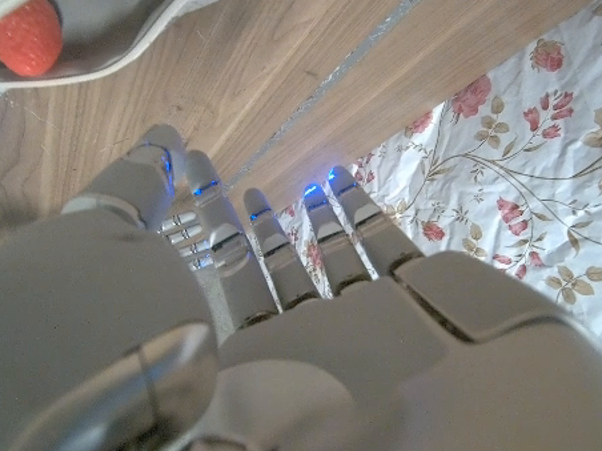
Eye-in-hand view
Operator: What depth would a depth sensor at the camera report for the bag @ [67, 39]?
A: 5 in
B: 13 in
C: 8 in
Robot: C: 8 in
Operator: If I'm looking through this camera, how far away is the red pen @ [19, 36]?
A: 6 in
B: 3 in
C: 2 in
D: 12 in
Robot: A: 6 in
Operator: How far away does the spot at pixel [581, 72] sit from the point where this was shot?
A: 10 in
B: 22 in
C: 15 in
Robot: C: 15 in
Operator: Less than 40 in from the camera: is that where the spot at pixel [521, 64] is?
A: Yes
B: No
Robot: A: Yes
